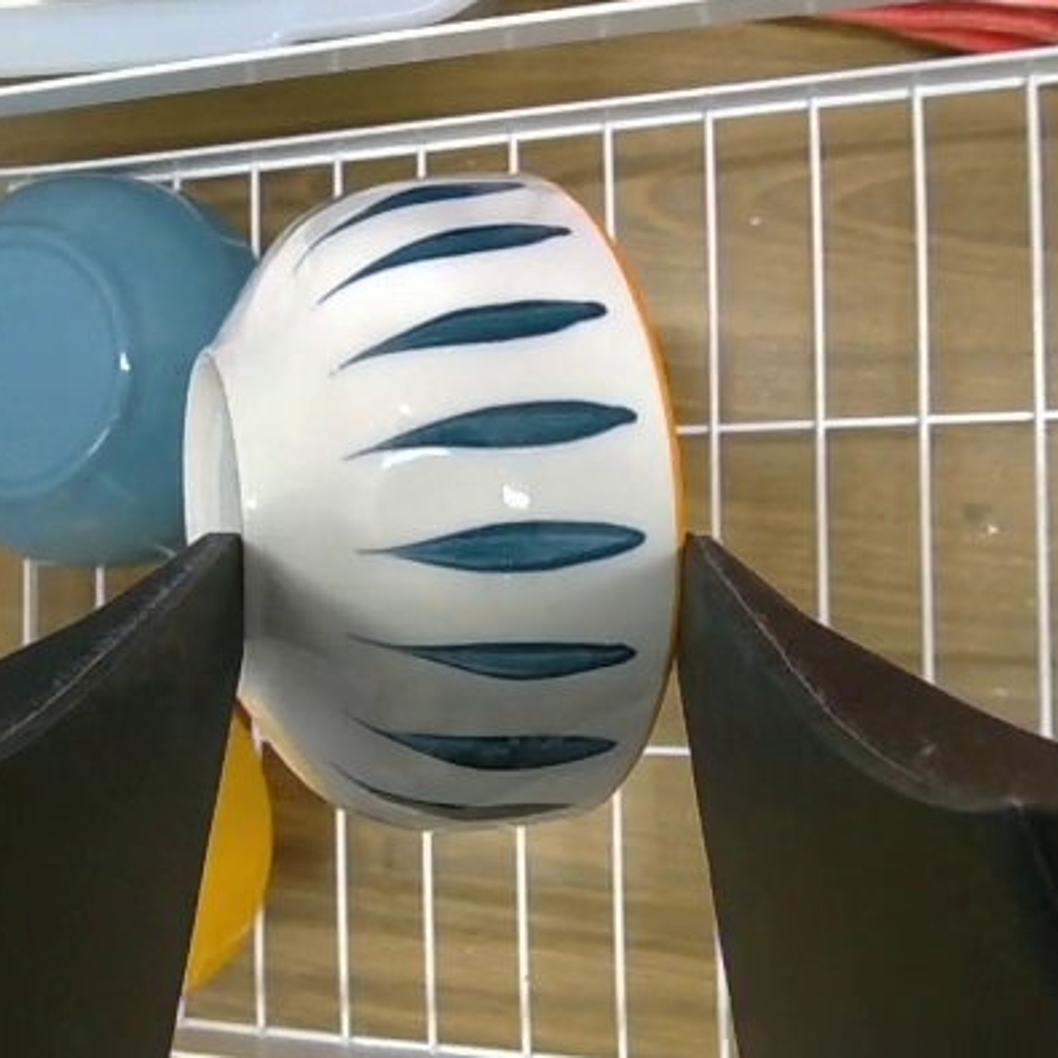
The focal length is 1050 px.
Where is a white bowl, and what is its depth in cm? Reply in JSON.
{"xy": [429, 432], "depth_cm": 13.3}
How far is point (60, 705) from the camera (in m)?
0.09
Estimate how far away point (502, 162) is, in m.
0.34
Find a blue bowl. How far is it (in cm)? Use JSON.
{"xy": [65, 312], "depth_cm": 26.9}
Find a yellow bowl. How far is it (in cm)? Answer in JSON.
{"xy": [239, 853], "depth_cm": 28.6}
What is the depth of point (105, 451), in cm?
26.8
